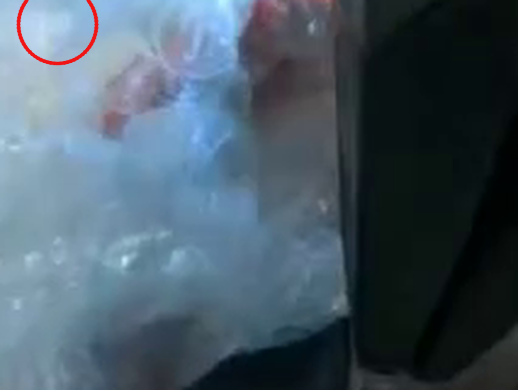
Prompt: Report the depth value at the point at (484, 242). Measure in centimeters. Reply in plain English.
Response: Depth: 6.9 centimetres.

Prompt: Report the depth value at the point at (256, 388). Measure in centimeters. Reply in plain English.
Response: Its depth is about 7.6 centimetres.

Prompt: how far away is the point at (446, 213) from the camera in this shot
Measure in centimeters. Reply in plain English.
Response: Roughly 6.6 centimetres.

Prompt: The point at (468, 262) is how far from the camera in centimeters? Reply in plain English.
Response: It's 7.1 centimetres away.

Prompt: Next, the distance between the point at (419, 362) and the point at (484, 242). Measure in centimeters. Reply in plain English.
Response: It's about 1.8 centimetres.

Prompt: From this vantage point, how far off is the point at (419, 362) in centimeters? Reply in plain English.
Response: 8.1 centimetres from the camera.

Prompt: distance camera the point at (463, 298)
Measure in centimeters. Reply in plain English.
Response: It's about 7.4 centimetres away.

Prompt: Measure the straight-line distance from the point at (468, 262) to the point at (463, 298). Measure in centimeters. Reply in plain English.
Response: Straight line: 0.5 centimetres.

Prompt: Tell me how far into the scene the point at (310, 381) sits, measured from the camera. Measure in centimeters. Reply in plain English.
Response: I'd say 7.9 centimetres.

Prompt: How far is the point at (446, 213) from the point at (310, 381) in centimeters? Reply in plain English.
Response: Roughly 2.4 centimetres in a straight line.

